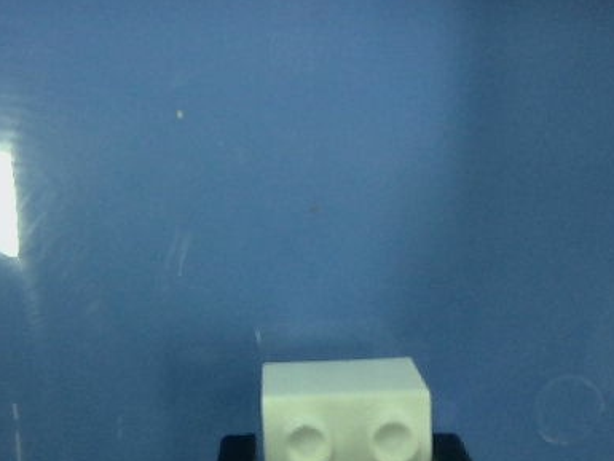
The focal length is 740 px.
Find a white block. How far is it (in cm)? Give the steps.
Position in the image: (346, 423)
Edge pixels: (265, 459), (430, 451)
Size in pixels = sqrt((430 - 265)^2 + (459 - 451)^2) = 165 px
Actual size ≈ 3.2 cm
Distance from the camera = focal length * actual size / size in pixels = 740 * 3.2 / 165 = 14.4 cm
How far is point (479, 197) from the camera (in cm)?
16.0
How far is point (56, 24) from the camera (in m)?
0.15
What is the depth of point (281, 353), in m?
0.16
